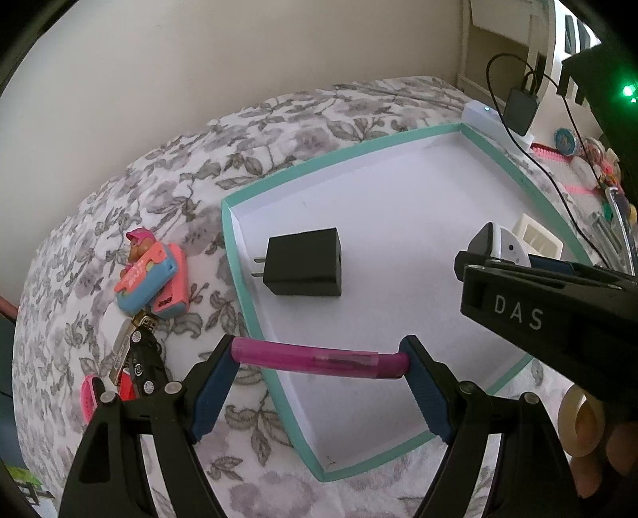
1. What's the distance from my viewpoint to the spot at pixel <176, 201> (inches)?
Maybe 10.4 in.
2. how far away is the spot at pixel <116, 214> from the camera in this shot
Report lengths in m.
The spot at pixel <116, 214> sits about 0.292 m away.
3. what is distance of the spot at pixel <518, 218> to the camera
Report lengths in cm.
It's about 18.2 cm away.
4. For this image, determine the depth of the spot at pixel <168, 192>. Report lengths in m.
0.278 m, roughly.
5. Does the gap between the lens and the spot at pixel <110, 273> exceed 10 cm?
yep
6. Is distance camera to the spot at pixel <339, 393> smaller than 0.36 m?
yep
